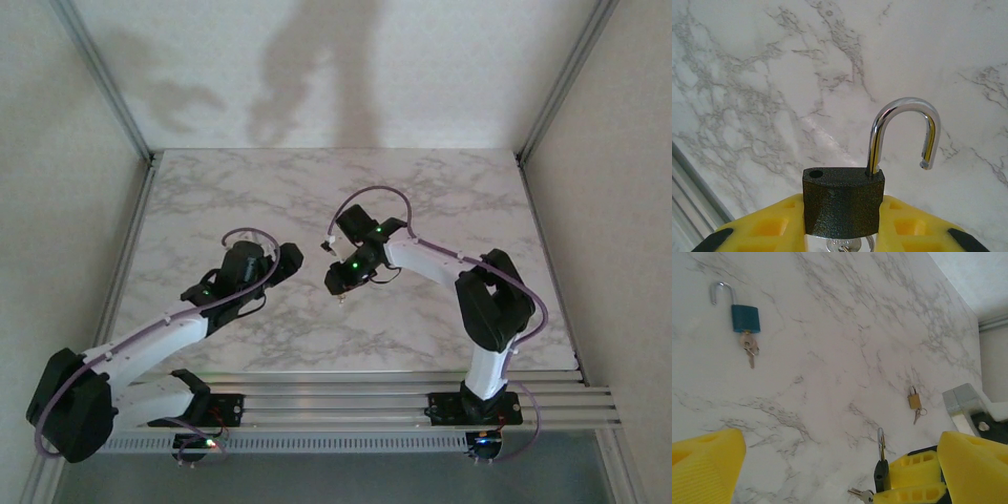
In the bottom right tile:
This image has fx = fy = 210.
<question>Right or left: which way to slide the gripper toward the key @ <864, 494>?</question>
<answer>Right</answer>
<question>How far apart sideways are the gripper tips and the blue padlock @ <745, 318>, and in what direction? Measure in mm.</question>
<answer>Left by 93 mm</answer>
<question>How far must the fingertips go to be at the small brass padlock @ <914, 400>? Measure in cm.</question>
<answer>Around 30.6 cm</answer>
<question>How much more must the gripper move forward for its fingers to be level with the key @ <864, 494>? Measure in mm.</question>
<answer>Around 53 mm</answer>
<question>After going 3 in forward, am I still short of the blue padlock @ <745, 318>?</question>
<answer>Yes</answer>
